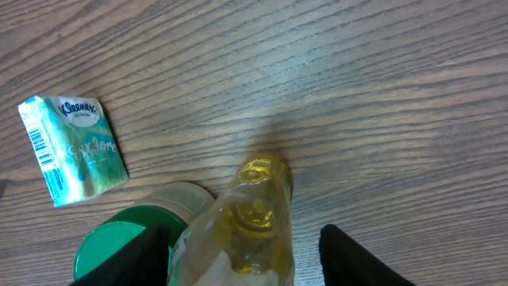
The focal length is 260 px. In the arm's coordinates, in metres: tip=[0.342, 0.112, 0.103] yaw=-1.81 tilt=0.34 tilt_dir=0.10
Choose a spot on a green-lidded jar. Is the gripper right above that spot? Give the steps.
Green-lidded jar: pixel (101, 245)
Spot straight below the gripper: (268, 170)
Error right in the image ≈ -0.083 m
Error up in the image ≈ -0.024 m
Image right, in the arm's axes = (cos(yaw), sin(yaw)) = (cos(-1.81), sin(-1.81)) = (-0.237, -0.972)
Image up, in the arm's axes = (-sin(yaw), cos(yaw)) = (0.972, -0.237)
Move = error right × image right + error up × image up = -0.083 × (-0.237, -0.972) + (-0.024) × (0.972, -0.237) = (-0.004, 0.086) m
Goal = tip + move = (0.342, 0.112) + (-0.004, 0.086) = (0.338, 0.198) m
Distance to move = √((-0.004)² + 0.086²) = 0.086 m
Lined up (within 0.02 m)? 0.086 ≥ 0.02, so no
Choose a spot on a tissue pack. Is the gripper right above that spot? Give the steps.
Tissue pack: pixel (71, 147)
Spot straight below the gripper: (268, 170)
Error right in the image ≈ -0.133 m
Error up in the image ≈ 0.021 m
Image right, in the arm's axes = (cos(yaw), sin(yaw)) = (cos(-1.81), sin(-1.81)) = (-0.237, -0.972)
Image up, in the arm's axes = (-sin(yaw), cos(yaw)) = (0.972, -0.237)
Move = error right × image right + error up × image up = -0.133 × (-0.237, -0.972) + 0.021 × (0.972, -0.237) = (0.052, 0.124) m
Goal = tip + move = (0.342, 0.112) + (0.052, 0.124) = (0.394, 0.236) m
Distance to move = √(0.052² + 0.124²) = 0.134 m
Lined up (within 0.02 m)? 0.134 ≥ 0.02, so no
